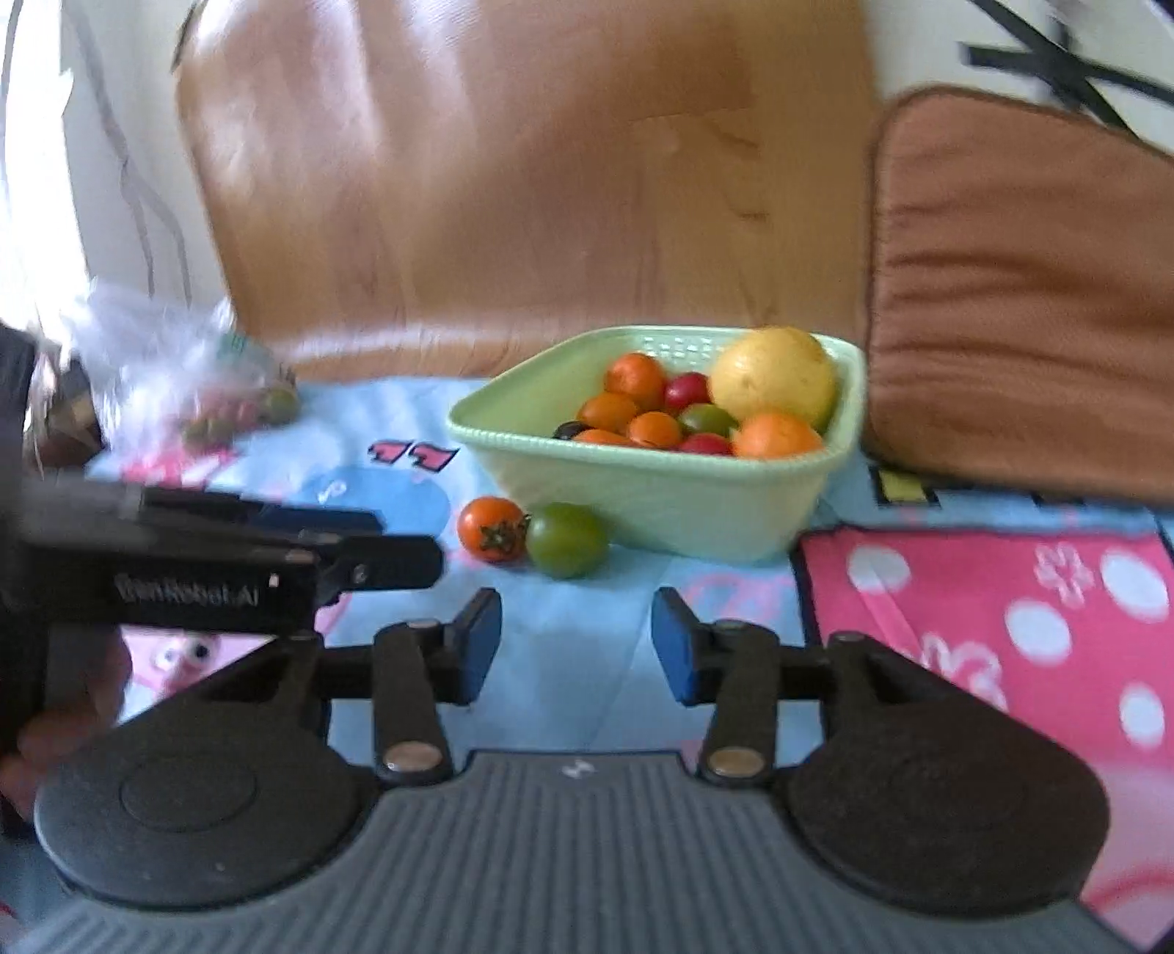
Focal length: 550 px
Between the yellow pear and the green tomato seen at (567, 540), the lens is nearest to the green tomato.
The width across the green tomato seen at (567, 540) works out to 32 millimetres.
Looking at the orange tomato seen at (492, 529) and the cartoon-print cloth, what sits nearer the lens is the cartoon-print cloth.
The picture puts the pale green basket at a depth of 192 millimetres.
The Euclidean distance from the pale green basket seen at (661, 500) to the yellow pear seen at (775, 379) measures 96 millimetres.
